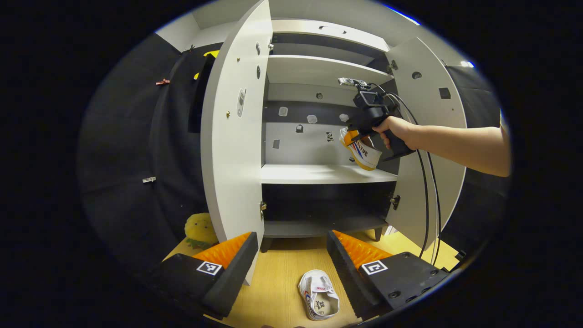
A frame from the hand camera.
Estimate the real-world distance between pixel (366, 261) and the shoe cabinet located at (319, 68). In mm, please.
613 millimetres
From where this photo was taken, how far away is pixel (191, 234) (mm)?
384 millimetres
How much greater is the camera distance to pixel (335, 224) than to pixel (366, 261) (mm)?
371 millimetres
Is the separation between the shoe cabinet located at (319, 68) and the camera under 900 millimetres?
yep
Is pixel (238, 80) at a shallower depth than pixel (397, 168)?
yep
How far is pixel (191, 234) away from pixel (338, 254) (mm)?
541 millimetres
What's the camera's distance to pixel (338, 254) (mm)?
97 millimetres
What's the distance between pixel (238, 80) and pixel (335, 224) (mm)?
513 millimetres
